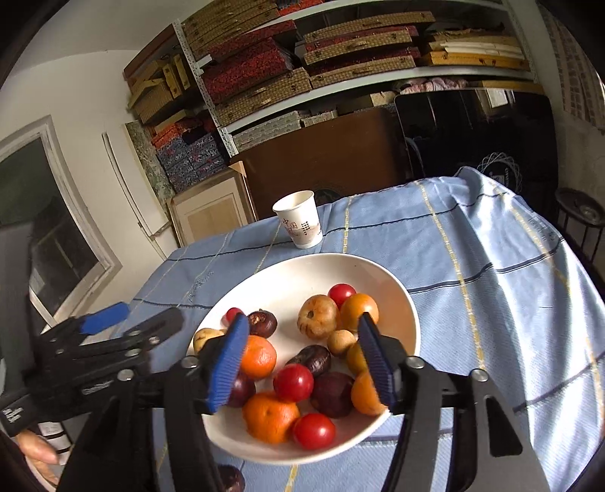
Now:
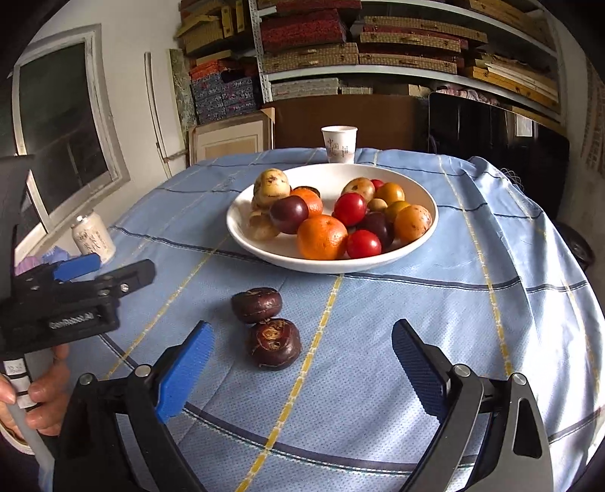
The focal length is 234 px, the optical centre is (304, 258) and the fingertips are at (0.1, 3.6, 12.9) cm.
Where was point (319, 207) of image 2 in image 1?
[271, 356]
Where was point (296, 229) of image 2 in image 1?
[242, 407]
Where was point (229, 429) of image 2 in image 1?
out of view
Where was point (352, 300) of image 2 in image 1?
[314, 475]
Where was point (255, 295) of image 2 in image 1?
[219, 481]
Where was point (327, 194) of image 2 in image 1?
[288, 311]
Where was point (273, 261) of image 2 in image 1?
[226, 447]
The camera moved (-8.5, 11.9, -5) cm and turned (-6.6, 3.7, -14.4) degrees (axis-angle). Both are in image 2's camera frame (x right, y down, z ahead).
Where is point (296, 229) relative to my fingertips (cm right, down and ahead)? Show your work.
Match in image 1: (242, 407)
Lens distortion: too large to triangulate
Depth by eye ≈ 22.5 cm
Right of the camera = (x − centre x) × depth / focal length = (296 − 304) × 22.5 / 234 = -0.8 cm
Down from the camera = (y − centre y) × depth / focal length = (229 − 258) × 22.5 / 234 = -2.8 cm
Offset = (right, down, depth) − fingertips = (-0.8, -2.8, 22.5) − (0.1, 3.6, 12.9) = (-0.9, -6.4, 9.6) cm
Would closing now pinch that exact spot? no
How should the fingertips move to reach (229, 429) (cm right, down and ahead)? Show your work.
Match in image 1: out of view, so can't triangulate
Depth by eye ≈ 11.9 cm
Right of the camera ≈ -5.0 cm
Down from the camera ≈ 11.4 cm
Offset = (right, down, depth) − fingertips = (-5.0, 11.4, 11.9) − (0.1, 3.6, 12.9) = (-5.1, 7.8, -1.0) cm
Would closing now pinch that exact spot? no
